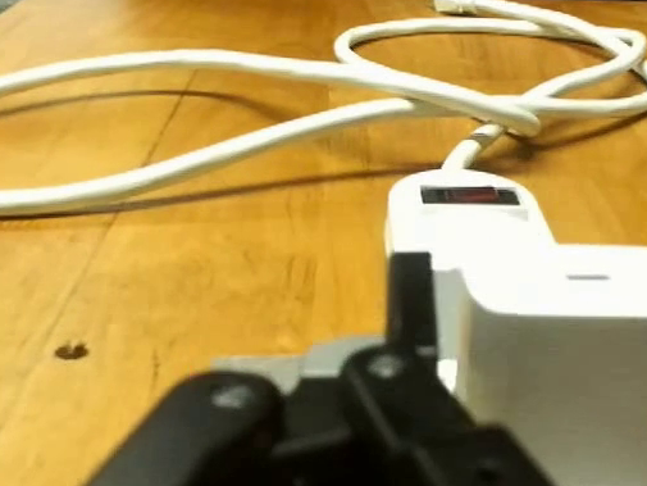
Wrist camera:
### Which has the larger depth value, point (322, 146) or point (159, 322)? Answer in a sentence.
It would be point (322, 146).

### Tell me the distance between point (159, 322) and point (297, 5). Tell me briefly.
approx 437 millimeters

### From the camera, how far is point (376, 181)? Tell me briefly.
Around 399 millimeters.

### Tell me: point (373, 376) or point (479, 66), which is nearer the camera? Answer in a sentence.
That would be point (373, 376).

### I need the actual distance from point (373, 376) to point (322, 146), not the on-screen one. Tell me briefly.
approx 322 millimeters

